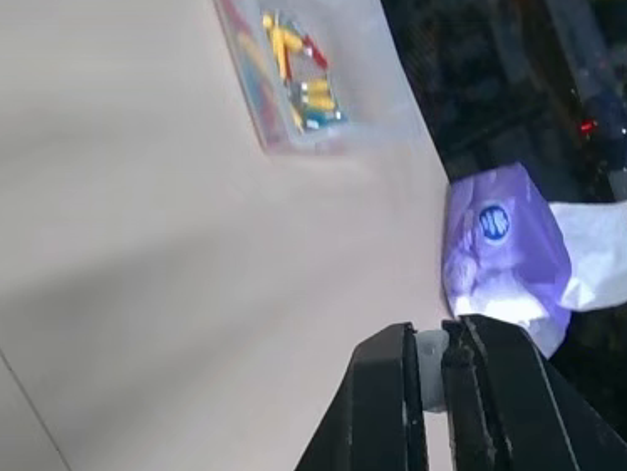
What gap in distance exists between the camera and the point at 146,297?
0.851ft

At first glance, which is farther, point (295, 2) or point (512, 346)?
point (295, 2)

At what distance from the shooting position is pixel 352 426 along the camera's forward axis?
71 mm

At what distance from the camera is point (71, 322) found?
0.744 feet

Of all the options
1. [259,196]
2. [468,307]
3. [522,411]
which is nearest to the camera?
[522,411]

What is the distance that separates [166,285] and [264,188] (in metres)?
0.098

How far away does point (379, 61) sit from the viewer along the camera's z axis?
494 millimetres

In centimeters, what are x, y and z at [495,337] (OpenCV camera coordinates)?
(2.3, 1.3, 8.2)

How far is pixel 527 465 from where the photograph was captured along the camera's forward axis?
2.41 inches

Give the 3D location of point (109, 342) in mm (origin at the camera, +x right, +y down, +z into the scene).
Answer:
(-71, 38, 237)

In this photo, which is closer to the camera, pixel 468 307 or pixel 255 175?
pixel 255 175

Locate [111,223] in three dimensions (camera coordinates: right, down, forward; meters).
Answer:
(-0.074, -0.004, 0.256)

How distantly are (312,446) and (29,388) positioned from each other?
0.532ft

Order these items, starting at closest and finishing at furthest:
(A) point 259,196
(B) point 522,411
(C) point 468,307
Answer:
(B) point 522,411
(A) point 259,196
(C) point 468,307

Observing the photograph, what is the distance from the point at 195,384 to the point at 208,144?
0.117 metres

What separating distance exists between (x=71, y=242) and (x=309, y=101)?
193 millimetres

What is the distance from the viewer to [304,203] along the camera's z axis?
1.247 ft

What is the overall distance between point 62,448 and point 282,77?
233 mm

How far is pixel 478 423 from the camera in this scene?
2.81 inches

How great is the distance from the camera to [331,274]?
15.19 inches

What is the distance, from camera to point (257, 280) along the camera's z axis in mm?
324

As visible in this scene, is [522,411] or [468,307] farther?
[468,307]

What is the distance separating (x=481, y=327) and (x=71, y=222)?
187mm
